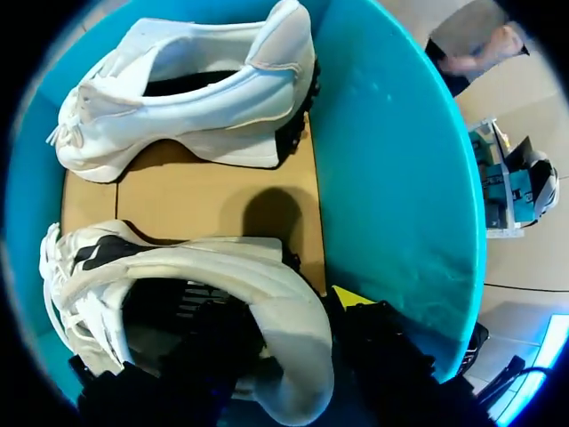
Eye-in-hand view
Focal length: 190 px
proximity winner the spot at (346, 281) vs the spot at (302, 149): The spot at (346, 281)
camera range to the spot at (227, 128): 9.8 centimetres
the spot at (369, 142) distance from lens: 9.0 centimetres
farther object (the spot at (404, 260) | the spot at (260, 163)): The spot at (260, 163)
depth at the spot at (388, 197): 8.2 centimetres
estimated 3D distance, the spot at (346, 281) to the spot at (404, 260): 6.6 centimetres
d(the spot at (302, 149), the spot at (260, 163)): 4.6 centimetres
